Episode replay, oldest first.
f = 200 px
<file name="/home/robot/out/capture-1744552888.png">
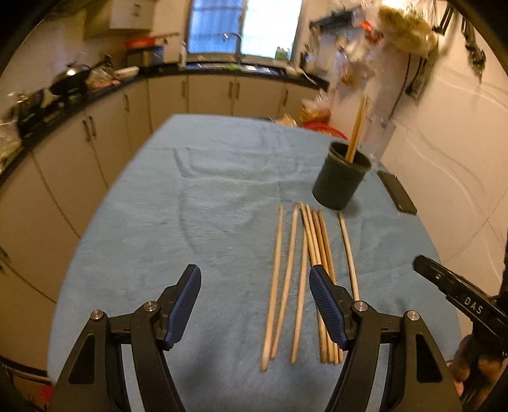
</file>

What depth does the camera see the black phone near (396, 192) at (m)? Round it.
about 0.42 meters
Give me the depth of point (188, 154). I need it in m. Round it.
about 0.38 meters
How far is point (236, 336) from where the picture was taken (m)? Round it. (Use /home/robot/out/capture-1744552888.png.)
about 0.17 meters
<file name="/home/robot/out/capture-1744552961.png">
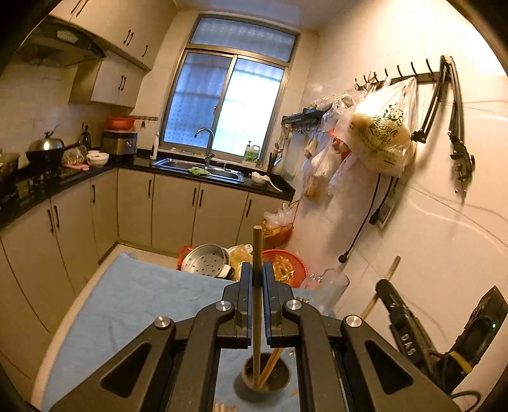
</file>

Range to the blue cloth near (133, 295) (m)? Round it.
about 0.40 meters
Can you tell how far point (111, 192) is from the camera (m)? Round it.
about 1.23 meters
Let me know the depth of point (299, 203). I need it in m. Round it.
about 1.33 meters
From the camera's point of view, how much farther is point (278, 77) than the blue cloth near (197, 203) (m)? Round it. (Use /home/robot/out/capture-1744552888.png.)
about 0.86 meters
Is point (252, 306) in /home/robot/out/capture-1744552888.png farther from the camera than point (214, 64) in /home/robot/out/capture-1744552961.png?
nope
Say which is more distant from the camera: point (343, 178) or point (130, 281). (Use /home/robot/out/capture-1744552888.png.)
point (343, 178)
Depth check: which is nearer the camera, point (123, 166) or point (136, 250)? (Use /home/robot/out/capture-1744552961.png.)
point (123, 166)
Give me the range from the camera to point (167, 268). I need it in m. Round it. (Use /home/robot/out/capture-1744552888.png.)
about 0.21 meters
